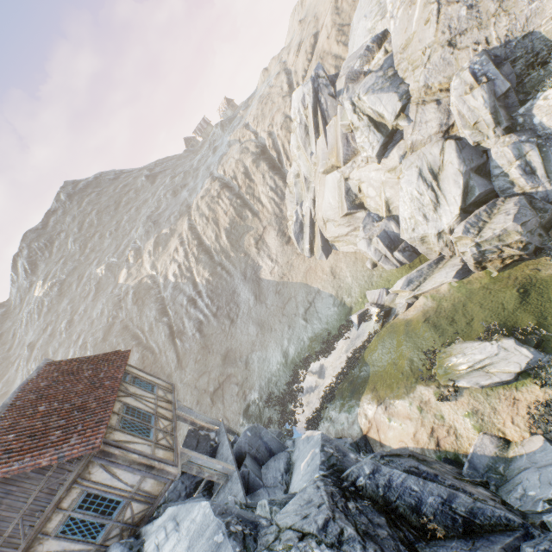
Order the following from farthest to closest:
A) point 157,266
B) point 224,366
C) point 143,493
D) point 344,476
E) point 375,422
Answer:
point 157,266 > point 224,366 > point 375,422 > point 143,493 > point 344,476

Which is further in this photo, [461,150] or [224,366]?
[224,366]

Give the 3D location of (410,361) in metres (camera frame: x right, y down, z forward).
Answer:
(7.15, 4.57, 14.71)

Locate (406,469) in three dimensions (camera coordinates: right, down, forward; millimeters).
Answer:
(3588, 5317, 7578)

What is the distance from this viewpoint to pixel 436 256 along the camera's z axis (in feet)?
59.0

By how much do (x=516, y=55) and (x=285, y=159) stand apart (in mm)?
25498

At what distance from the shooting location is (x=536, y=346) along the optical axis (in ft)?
34.7

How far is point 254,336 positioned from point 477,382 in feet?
70.4

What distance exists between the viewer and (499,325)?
39.5 feet

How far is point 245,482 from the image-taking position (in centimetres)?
1245

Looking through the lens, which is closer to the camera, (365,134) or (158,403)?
(158,403)

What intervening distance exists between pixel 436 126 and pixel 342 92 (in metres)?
9.69

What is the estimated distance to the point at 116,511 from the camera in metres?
9.27

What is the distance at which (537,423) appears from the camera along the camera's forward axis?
351 inches

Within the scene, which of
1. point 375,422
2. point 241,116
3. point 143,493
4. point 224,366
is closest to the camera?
point 143,493

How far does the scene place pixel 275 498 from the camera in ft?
31.4

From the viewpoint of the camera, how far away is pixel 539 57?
41.9ft

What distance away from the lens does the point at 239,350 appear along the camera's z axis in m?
30.3

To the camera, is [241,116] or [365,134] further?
[241,116]

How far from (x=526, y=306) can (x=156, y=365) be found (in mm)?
37459

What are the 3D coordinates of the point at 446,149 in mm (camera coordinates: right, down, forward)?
(9981, -7404, 16172)

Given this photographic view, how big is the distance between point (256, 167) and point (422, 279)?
29.9 metres

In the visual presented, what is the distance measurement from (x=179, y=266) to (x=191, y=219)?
11.0 metres
